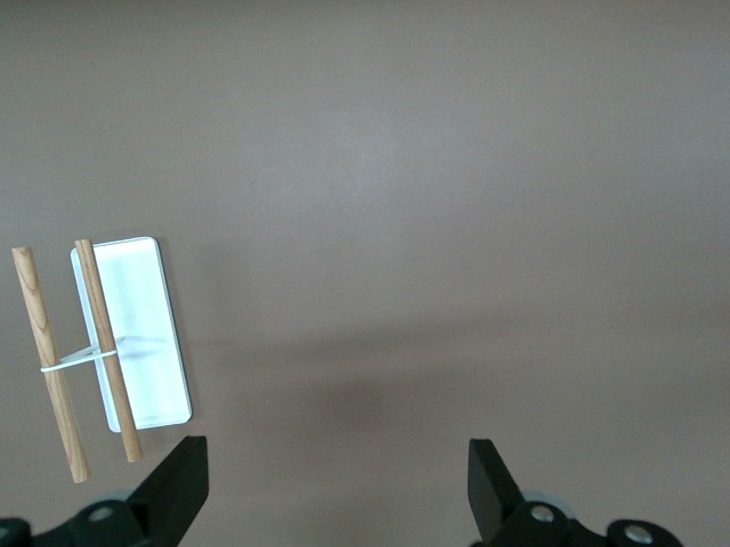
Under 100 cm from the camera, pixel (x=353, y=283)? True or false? true
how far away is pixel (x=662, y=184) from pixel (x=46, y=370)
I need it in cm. about 70.3 cm
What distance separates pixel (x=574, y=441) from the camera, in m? about 0.567 m
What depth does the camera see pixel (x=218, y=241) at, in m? about 0.541 m
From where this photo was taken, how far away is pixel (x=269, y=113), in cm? about 52.4 cm
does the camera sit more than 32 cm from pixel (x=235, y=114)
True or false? true
